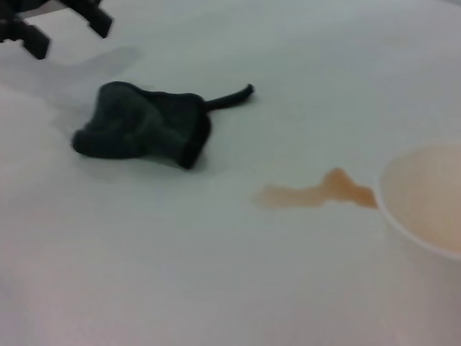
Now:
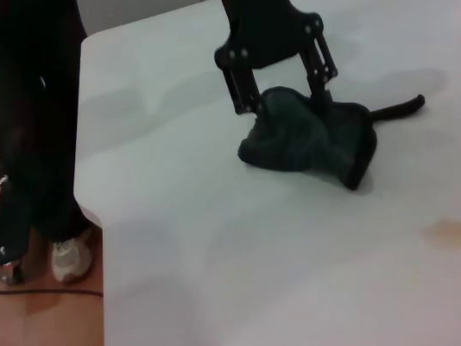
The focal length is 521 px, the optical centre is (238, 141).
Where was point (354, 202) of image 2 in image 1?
[189, 180]
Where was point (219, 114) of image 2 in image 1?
[55, 112]
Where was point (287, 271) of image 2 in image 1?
[118, 247]
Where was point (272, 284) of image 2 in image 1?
[102, 261]
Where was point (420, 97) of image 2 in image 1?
[250, 85]
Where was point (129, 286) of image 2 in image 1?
out of view
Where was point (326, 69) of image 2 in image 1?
moved
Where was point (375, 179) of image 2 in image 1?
[209, 159]
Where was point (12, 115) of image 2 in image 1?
out of view
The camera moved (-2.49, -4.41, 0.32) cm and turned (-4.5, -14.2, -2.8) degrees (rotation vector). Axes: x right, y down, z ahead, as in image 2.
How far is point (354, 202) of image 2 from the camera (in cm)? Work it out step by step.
Match in image 1: (189, 180)
Lens distortion: small
With the camera's turn undone = (189, 180) rotated by (4.5, 14.2, 2.8) degrees = (318, 140)
Disparity in y = 140 - 202 = -62 px
Pixels from centre = 140 - 141 = -1 px
Depth = (focal length * move down - pixels from centre * move ahead) / disparity = (521 * (-4.41) - (-1) * 0.32) / (-62) = (-2297.61 - (-0.32)) / (-62) = -2297.29 / (-62) = 37.1 cm
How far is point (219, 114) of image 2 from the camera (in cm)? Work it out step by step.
Match in image 1: (55, 112)
Lens distortion: small
With the camera's turn undone = (55, 112) rotated by (4.5, 14.2, 2.8) degrees = (193, 68)
Disparity in y = 68 - 114 = -46 px
Pixels from centre = 68 - 141 = -73 px
Depth = (focal length * move down - pixels from centre * move ahead) / disparity = (521 * (-4.41) - (-73) * 0.32) / (-46) = (-2297.61 - (-23.36)) / (-46) = -2274.25 / (-46) = 49.4 cm
